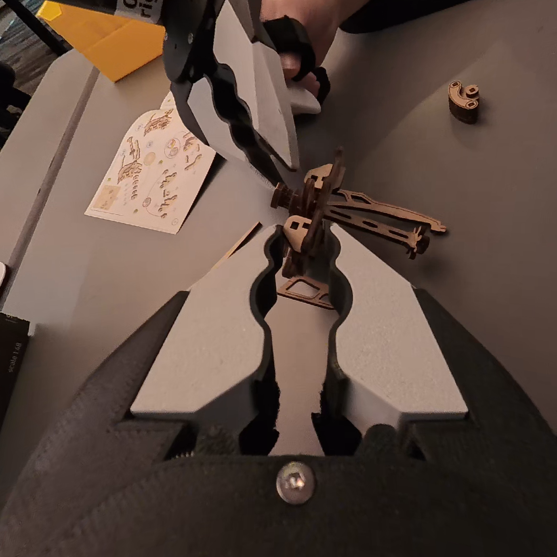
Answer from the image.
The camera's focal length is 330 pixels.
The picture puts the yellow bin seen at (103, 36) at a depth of 42.8 centimetres.
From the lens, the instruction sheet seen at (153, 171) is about 31.7 centimetres away.
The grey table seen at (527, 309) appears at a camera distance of 14.1 centimetres.
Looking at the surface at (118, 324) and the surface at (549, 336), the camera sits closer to the surface at (549, 336).
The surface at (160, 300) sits 24.6 centimetres from the camera.
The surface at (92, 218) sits 33.7 centimetres from the camera.
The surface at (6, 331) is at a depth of 27.5 centimetres.
